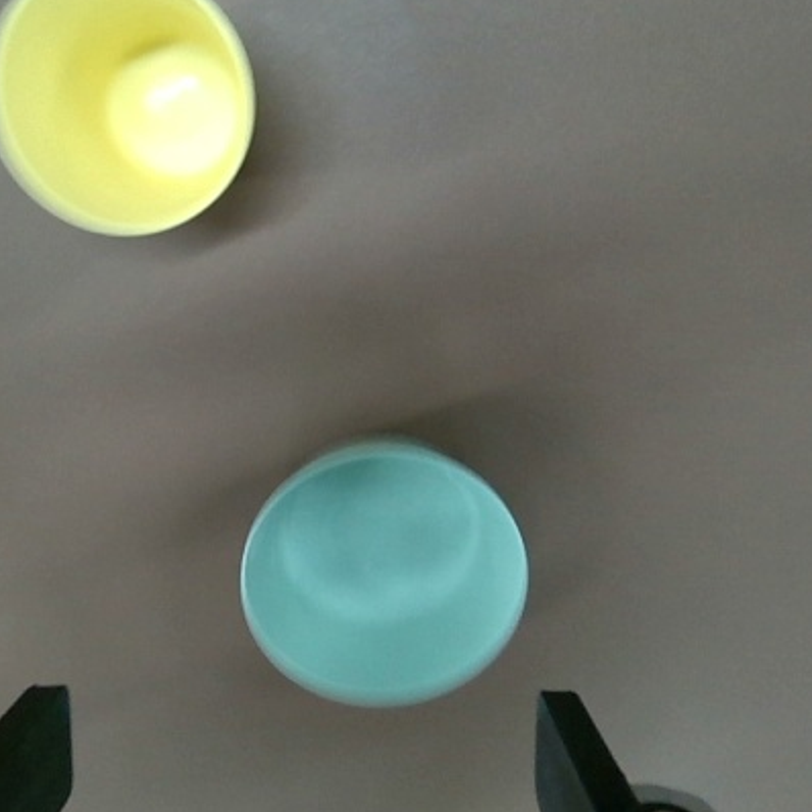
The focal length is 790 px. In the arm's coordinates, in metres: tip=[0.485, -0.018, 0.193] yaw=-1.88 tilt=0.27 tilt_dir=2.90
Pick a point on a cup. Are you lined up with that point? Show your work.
Cup: at (117, 70)
Going straight down, the gripper lands at: (323, 389)
Gap right in the picture ≈ -0.070 m
Gap up in the picture ≈ 0.131 m
Picture right, in the arm's axes = (cos(yaw), sin(yaw)) = (cos(-1.88), sin(-1.88)) = (-0.304, -0.953)
Picture up, in the arm's axes = (-sin(yaw), cos(yaw)) = (0.953, -0.304)
Move = gap right × picture right + gap up × picture up = -0.070 × (-0.304, -0.953) + 0.131 × (0.953, -0.304) = (0.146, 0.027) m
Goal = tip + move = (0.485, -0.018) + (0.146, 0.027) = (0.631, 0.009) m
Length of the move = √(0.146² + 0.027²) = 0.148 m
Lined up (within 0.02 m)? 0.148 ≥ 0.02, so no
